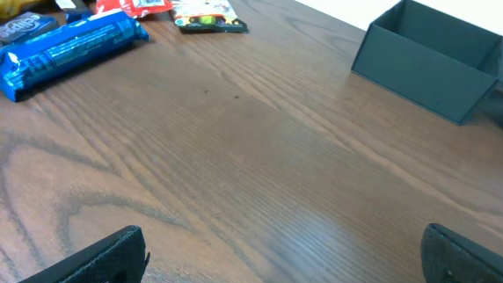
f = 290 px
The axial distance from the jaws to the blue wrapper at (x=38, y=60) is 230 mm.
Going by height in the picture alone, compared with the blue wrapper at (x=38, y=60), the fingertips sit lower.
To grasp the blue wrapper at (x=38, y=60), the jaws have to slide left.
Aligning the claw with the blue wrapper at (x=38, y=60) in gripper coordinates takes 252 mm to the left and 27 mm up.
